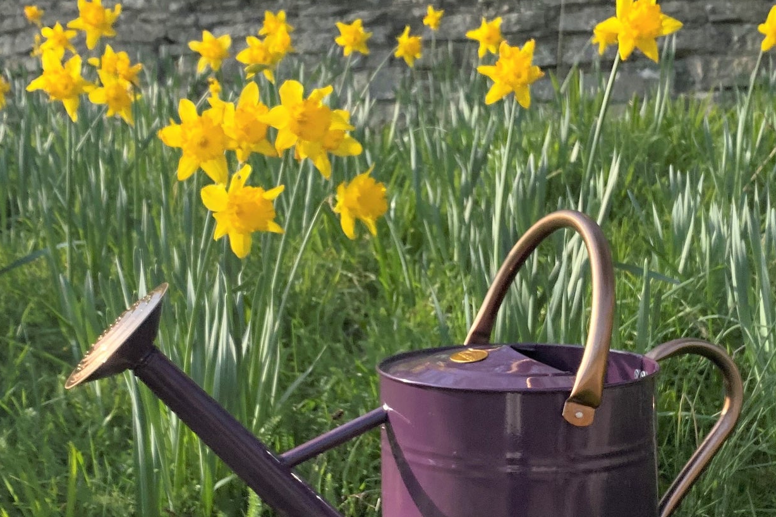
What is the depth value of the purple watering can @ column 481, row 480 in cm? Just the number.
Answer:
97.1
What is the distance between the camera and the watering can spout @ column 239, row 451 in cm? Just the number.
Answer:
97.1
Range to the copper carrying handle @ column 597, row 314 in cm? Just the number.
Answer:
91.1
